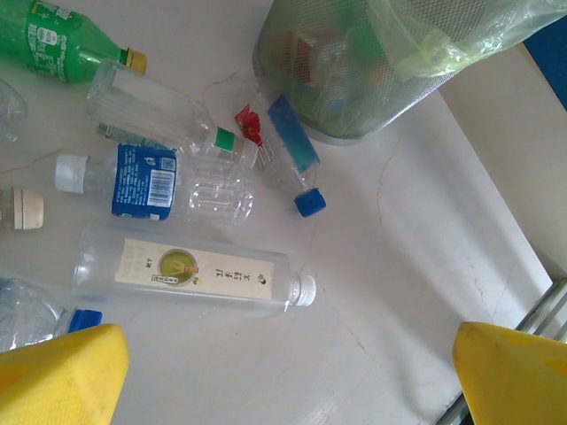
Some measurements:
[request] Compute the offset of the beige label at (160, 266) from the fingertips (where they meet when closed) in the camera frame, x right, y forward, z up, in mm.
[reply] [-95, 170, -6]
